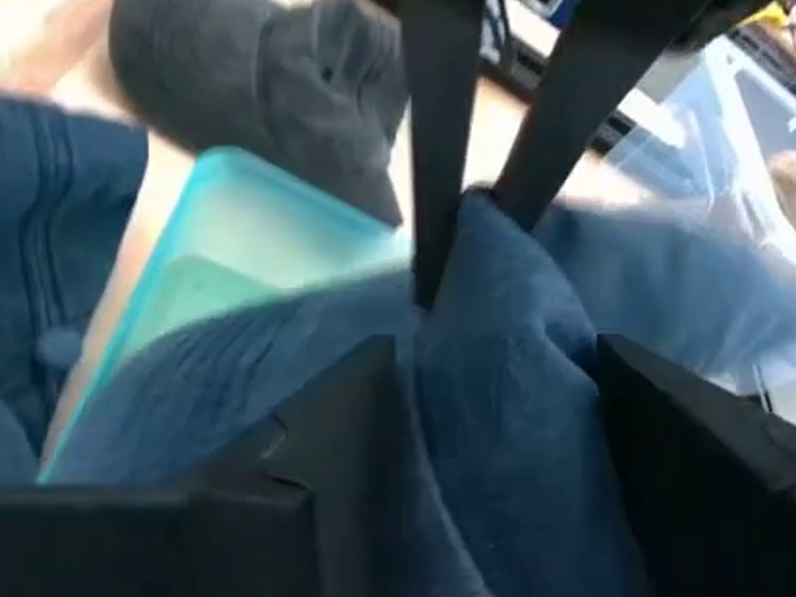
Work out how much the end effector should move sideways and vertically to point at the hat at (248,74).
a. right: 11.0 centimetres, up: 2.9 centimetres b. left: 11.0 centimetres, up: 2.9 centimetres c. right: 11.0 centimetres, down: 2.9 centimetres d. left: 11.0 centimetres, down: 2.9 centimetres
b.
distance from camera to the hat at (248,74)?
a. 59.6 centimetres b. 33.6 centimetres c. 19.0 centimetres
b.
